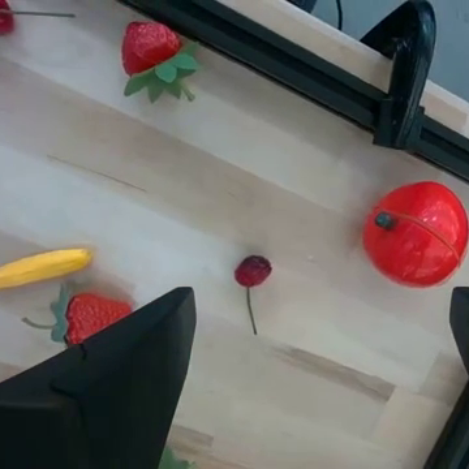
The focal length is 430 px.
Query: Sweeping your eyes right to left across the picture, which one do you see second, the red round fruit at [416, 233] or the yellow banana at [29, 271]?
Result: the yellow banana
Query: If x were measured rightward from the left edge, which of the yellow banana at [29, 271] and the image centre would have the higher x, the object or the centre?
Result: the centre
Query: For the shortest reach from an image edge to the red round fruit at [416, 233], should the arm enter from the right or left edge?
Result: right
